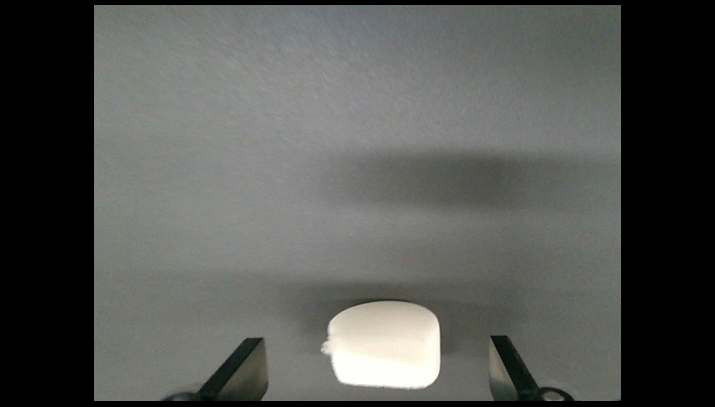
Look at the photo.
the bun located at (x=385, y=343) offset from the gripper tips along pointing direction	1.6 in
